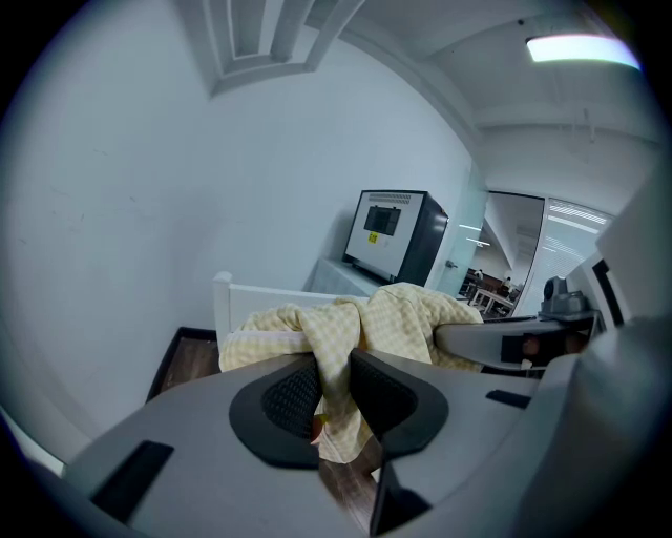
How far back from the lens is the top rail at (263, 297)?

24.6 cm

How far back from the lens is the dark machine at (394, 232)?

72.1 cm

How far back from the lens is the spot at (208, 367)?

75.6 cm

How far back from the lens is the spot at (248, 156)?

71.5 cm

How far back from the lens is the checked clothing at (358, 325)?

10.7 cm

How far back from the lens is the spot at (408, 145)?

105.2 cm

